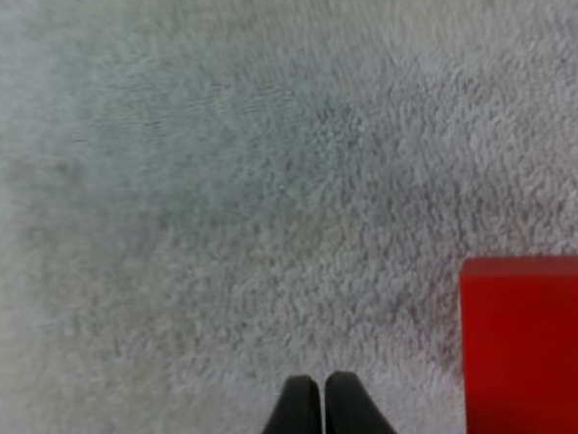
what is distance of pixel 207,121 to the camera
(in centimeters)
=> I'd estimate 19.4cm.
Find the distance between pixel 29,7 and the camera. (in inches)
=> Pixel 29,7 sits about 8.6in away.
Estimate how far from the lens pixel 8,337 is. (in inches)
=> 8.6in, roughly.
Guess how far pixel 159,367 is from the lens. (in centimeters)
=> Roughly 19.7cm.
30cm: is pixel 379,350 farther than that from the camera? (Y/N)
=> N
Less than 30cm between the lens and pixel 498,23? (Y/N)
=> Y
